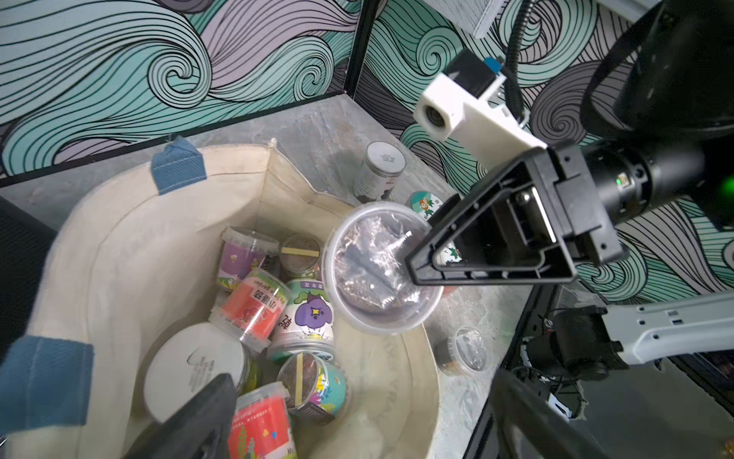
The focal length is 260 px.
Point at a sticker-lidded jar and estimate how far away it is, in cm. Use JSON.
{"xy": [383, 165], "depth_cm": 50.4}
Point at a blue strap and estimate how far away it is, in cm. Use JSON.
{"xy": [177, 165], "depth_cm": 20.6}
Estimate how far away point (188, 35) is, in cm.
45.4
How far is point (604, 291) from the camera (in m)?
0.642
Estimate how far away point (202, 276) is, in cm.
32.3
